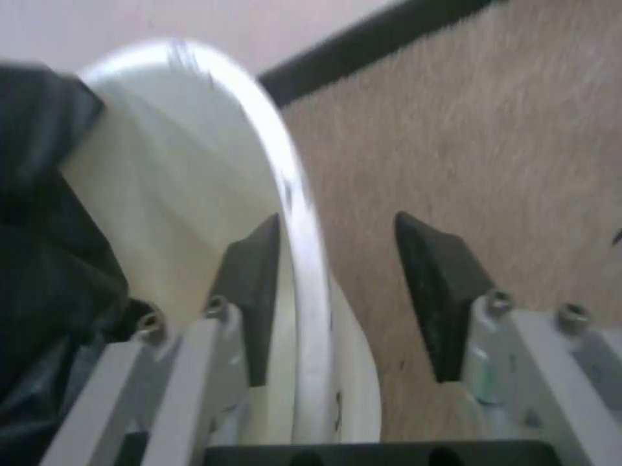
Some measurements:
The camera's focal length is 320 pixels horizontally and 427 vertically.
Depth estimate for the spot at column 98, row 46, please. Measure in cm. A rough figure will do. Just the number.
41

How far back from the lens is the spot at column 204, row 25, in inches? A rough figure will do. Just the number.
16

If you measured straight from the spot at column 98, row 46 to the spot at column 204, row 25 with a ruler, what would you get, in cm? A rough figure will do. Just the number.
14

